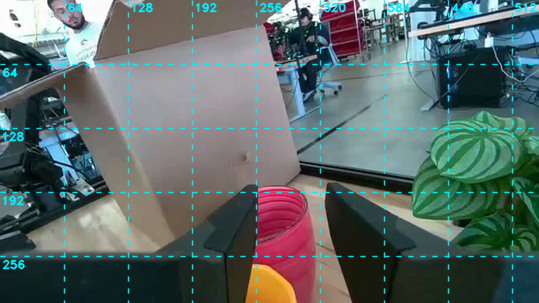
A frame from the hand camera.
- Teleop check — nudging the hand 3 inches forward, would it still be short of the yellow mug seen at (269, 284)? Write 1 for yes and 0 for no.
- 0
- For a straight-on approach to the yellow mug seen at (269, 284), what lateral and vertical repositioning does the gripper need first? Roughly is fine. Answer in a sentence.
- Centering the claw on the yellow mug seen at (269, 284) means moving it 0 inches to the left and 3 inches down.
